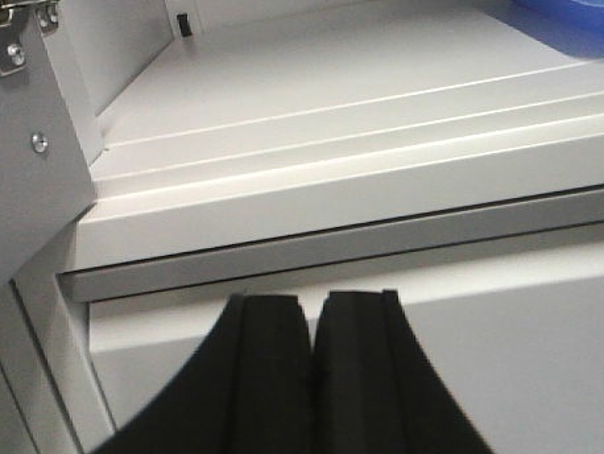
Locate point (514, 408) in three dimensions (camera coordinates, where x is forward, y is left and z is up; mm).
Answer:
(331, -105, -89)

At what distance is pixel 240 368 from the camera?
3.82 inches

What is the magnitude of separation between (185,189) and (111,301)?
0.070m

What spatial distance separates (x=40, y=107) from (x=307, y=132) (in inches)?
4.97

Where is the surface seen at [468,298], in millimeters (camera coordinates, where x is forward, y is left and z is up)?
(306, -78, -33)

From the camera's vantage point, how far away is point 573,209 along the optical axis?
0.290m

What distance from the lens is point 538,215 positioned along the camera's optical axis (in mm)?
291

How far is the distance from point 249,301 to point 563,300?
0.758 feet

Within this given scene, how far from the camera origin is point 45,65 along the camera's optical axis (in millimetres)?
276

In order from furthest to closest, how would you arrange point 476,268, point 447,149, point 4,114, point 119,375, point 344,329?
point 119,375
point 476,268
point 447,149
point 4,114
point 344,329

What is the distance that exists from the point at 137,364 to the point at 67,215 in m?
0.086

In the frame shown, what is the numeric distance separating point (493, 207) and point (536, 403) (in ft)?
0.350

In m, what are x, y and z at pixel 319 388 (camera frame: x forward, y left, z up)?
(0.095, -0.003, -0.023)

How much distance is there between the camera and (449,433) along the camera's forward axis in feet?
0.271

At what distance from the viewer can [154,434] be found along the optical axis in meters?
0.079

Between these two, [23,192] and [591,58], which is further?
[591,58]

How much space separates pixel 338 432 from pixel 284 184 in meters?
0.213

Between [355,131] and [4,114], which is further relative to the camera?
[355,131]

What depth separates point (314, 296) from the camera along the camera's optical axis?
1.029ft

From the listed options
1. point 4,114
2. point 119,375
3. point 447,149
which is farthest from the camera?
point 119,375

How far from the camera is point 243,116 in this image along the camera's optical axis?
377mm

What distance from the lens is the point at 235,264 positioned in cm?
30.8

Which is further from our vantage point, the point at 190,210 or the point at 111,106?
the point at 111,106
